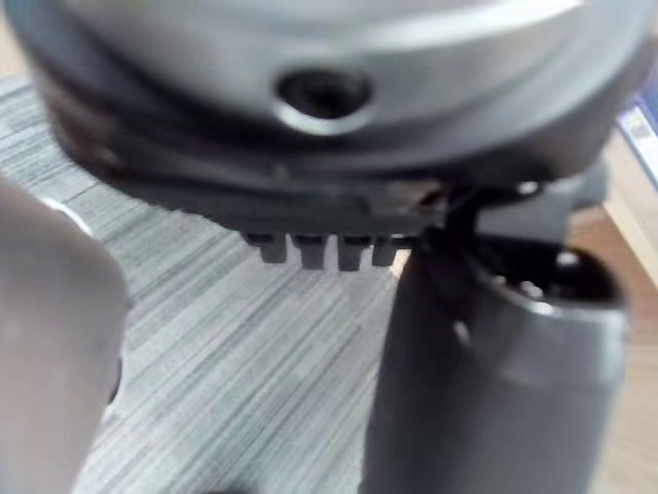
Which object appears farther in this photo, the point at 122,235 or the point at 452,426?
the point at 122,235

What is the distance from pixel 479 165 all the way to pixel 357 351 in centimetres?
66.3

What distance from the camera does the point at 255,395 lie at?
0.571 meters

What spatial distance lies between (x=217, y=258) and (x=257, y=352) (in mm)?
189

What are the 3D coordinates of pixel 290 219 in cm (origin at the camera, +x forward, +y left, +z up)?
(7.2, 1.2, 1.1)

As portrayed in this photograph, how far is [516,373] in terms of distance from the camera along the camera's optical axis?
0.045 m

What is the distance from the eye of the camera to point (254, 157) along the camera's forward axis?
48mm

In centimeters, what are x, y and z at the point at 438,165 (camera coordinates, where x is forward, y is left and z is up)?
(4.8, -1.5, 1.5)

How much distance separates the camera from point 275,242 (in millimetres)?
111

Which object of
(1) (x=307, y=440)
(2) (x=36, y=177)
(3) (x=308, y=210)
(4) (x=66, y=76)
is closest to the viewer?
(4) (x=66, y=76)

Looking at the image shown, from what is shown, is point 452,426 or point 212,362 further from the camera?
point 212,362

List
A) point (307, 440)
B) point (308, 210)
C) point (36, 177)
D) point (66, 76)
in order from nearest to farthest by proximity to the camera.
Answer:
point (66, 76) → point (308, 210) → point (36, 177) → point (307, 440)

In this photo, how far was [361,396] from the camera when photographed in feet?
2.214

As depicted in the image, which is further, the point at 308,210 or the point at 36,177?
the point at 36,177

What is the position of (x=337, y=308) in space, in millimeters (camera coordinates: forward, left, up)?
(661, 11, -93)

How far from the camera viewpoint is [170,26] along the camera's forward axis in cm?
3.9

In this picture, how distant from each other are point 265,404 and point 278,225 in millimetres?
583

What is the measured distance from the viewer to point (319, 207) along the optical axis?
6.2cm

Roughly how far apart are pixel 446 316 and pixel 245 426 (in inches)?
24.14

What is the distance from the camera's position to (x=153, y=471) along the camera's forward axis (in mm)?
491

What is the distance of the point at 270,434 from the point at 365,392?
0.706 ft

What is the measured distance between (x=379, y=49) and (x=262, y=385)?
24.23 inches

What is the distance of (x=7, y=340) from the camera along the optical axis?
125mm
